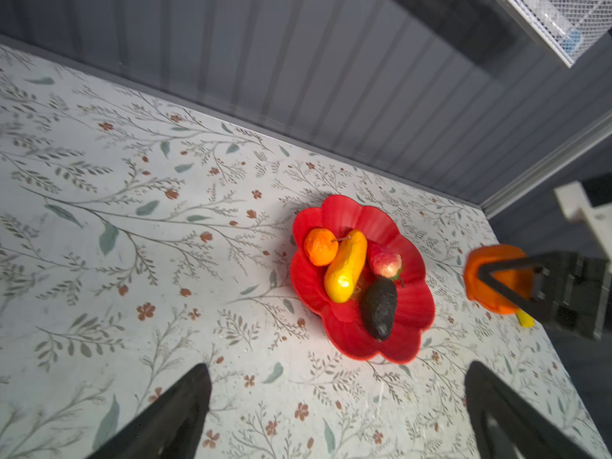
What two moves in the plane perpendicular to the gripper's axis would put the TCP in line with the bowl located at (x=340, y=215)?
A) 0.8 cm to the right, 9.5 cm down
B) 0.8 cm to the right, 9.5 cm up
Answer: A) 0.8 cm to the right, 9.5 cm down
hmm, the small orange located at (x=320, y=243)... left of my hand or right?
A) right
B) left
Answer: B) left
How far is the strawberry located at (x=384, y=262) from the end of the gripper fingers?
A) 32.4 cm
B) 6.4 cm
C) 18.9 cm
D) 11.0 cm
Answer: A) 32.4 cm
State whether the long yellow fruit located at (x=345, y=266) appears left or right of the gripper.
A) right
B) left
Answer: A) right
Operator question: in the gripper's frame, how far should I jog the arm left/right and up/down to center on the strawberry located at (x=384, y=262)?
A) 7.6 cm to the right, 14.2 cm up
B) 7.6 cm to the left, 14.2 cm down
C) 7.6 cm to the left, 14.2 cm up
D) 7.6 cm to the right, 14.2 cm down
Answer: D) 7.6 cm to the right, 14.2 cm down
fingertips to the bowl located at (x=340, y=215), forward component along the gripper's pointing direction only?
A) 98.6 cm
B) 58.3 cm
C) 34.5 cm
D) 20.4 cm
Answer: C) 34.5 cm
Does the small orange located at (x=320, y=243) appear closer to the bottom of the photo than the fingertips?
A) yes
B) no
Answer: B) no
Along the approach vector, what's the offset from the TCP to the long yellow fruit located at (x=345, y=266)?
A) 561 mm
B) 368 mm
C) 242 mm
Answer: C) 242 mm
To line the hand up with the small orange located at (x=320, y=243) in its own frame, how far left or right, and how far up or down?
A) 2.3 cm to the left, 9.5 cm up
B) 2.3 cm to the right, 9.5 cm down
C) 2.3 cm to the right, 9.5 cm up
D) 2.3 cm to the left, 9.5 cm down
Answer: D) 2.3 cm to the left, 9.5 cm down
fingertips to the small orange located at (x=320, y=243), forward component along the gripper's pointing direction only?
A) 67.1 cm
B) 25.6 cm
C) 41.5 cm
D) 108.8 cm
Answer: B) 25.6 cm
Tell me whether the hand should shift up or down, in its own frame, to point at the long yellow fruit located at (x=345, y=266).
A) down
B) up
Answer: A) down
